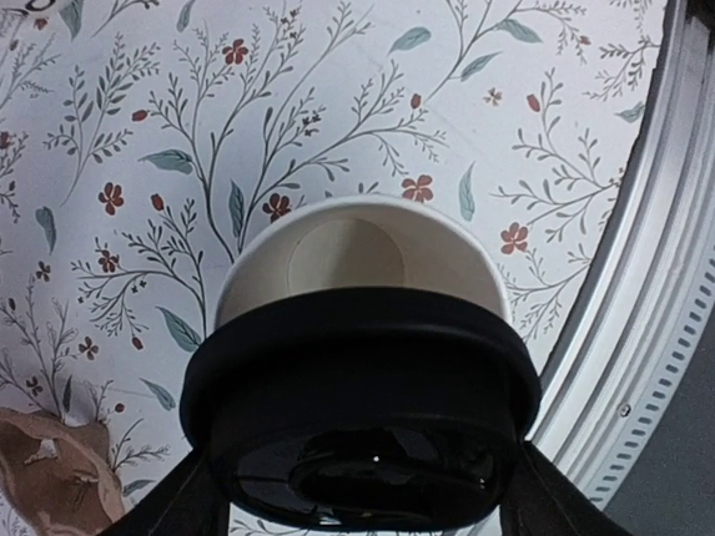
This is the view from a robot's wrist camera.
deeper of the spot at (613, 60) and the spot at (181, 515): spot at (613, 60)
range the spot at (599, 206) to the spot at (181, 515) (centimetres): 25.9
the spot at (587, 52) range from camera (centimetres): 21.3
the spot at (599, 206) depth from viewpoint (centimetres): 23.1
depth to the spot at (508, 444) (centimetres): 7.4
